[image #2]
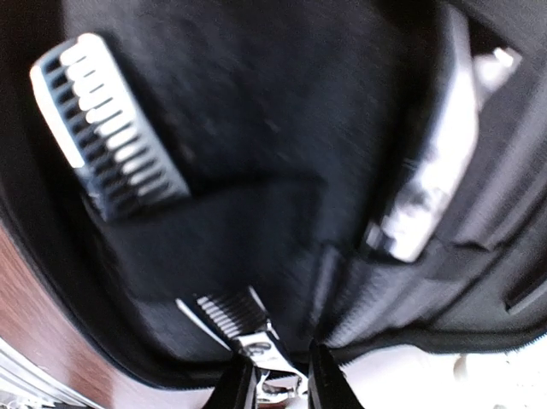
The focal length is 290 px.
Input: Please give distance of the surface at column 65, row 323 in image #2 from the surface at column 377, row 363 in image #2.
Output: 20.8 centimetres
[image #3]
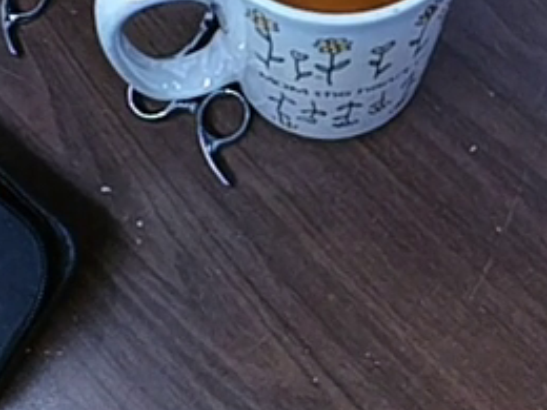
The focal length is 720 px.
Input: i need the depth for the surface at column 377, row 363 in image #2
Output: 19.2 centimetres
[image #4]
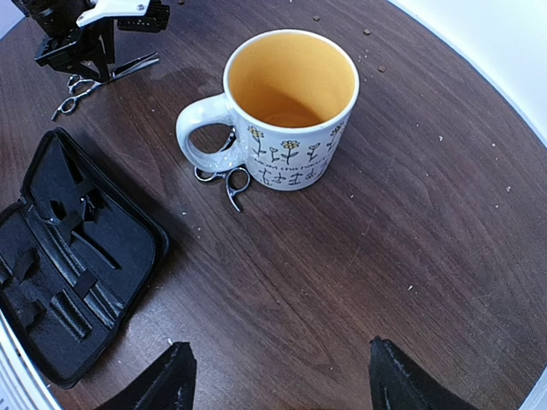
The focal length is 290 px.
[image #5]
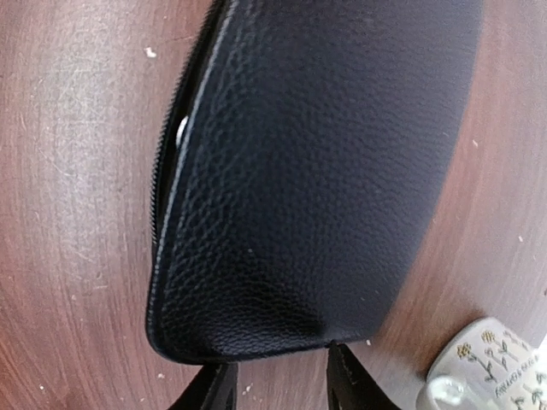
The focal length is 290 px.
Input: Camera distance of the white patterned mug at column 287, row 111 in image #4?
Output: 27.0 centimetres
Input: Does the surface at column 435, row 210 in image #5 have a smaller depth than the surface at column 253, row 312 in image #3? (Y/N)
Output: Y
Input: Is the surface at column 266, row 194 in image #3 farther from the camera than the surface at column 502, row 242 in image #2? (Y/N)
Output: Y
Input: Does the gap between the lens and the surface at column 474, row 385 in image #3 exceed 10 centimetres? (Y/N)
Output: Y
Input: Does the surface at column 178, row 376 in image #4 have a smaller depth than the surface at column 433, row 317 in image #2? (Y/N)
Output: Y
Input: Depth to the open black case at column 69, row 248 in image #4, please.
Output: 24.9 centimetres
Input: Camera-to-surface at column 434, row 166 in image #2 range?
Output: 4.0 centimetres
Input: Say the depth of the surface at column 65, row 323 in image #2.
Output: 7.7 centimetres
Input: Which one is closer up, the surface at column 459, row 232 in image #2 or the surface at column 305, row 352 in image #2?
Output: The surface at column 459, row 232 in image #2
